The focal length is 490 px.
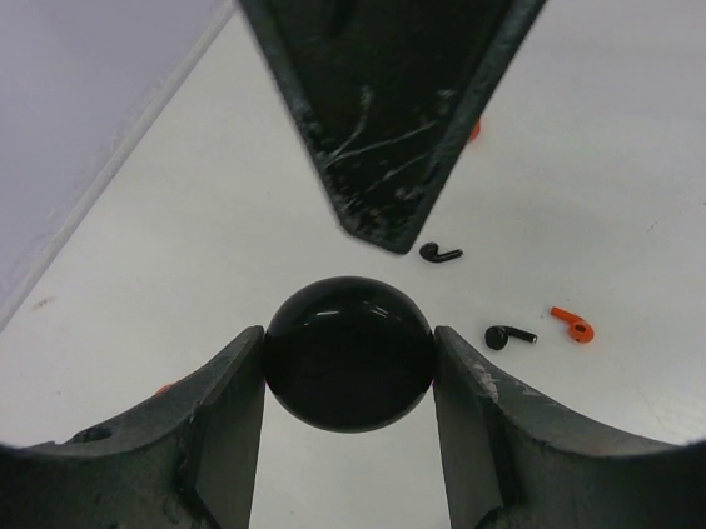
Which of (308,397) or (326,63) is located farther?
(308,397)

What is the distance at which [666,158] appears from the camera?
338 millimetres

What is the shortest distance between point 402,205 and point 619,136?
1.153 ft

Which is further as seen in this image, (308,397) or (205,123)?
(205,123)

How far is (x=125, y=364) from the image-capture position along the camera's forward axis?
451 millimetres

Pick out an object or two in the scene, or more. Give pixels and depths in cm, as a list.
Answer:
- orange-red earbud (572,327): 30.5 cm
- glossy black round charging case (348,369): 12.8 cm

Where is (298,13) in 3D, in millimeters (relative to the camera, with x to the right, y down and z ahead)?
(-7, -33, 65)

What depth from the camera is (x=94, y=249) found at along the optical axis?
550mm

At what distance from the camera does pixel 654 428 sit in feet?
0.883

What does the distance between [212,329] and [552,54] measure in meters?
0.380

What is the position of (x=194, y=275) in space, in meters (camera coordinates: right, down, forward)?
(-0.152, 0.011, 0.468)

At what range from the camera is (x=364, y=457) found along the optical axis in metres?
0.325

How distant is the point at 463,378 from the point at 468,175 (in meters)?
0.313

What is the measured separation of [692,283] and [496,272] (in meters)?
0.120

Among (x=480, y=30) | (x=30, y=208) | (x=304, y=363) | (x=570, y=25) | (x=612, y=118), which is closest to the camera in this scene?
(x=480, y=30)

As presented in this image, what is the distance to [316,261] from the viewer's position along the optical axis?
418 millimetres

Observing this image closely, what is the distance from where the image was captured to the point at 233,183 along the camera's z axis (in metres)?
0.507

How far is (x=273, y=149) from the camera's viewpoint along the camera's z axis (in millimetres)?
507
